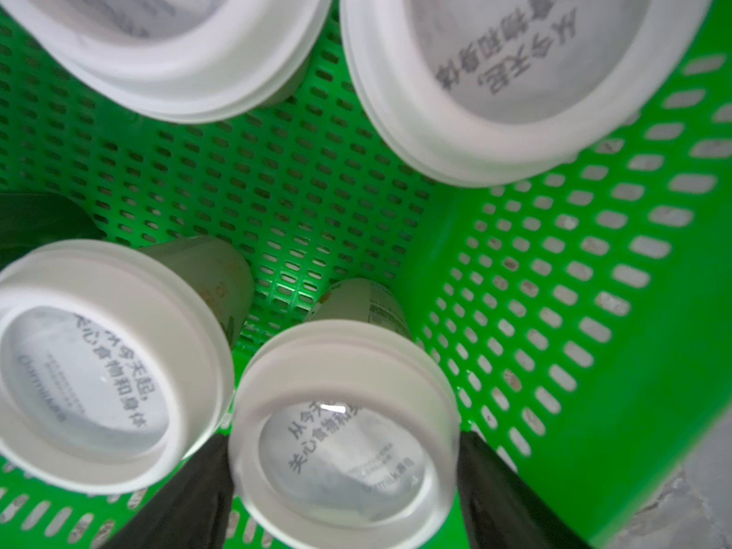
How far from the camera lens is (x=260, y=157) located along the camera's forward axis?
5.36 inches

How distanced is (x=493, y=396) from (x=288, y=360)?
70 millimetres

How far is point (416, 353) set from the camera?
8.2 centimetres

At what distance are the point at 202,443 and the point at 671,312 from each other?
122 mm

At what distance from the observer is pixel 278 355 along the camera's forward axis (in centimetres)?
8.0

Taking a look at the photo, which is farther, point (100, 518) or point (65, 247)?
point (100, 518)

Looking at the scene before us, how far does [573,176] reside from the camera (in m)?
0.099

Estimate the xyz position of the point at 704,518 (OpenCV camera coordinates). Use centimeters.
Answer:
(22.4, 15.1, 22.1)

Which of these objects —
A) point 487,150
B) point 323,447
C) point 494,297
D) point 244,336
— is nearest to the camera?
point 487,150

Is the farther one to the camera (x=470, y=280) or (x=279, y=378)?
(x=470, y=280)

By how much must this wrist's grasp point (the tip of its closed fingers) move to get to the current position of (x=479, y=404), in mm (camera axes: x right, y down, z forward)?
(45, -8, 14)

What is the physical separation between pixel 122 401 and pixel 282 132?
11.2cm

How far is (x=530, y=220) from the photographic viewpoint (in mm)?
110

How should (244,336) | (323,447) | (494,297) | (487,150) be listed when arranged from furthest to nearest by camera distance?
(244,336)
(494,297)
(323,447)
(487,150)

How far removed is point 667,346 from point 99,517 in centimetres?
17.1

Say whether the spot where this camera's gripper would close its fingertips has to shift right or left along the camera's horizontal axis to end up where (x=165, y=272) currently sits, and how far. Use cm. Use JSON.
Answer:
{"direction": "left", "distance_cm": 5.0}

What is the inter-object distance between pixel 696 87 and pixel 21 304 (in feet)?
0.548

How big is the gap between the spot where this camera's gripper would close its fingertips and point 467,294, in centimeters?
7.1

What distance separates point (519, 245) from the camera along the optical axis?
11.1 cm

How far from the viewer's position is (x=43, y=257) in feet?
0.236

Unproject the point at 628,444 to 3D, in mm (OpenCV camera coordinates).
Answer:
(59, 36, 73)

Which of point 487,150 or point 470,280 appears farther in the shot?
point 470,280

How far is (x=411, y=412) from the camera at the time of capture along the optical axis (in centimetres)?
7.3

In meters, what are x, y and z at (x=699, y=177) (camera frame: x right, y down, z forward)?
(0.072, -0.020, 0.072)

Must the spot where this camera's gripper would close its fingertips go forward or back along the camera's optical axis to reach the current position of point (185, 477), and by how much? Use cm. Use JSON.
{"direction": "back", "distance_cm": 2.5}

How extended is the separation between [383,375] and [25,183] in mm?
185

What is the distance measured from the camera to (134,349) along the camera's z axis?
0.236ft
